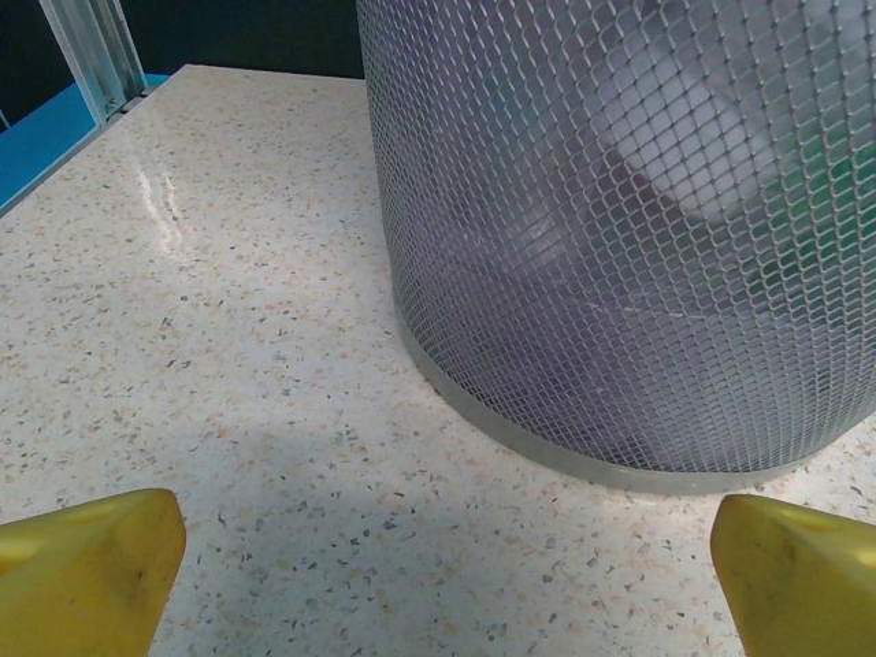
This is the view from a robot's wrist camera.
Operator: Is the wastebasket at (627, 185) leftwards compared to the claw?
Robot: no
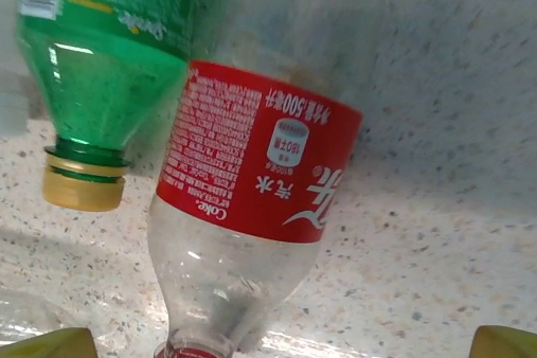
Operator: Is the green bottle at (108, 4) leftwards compared to the claw?
Robot: yes
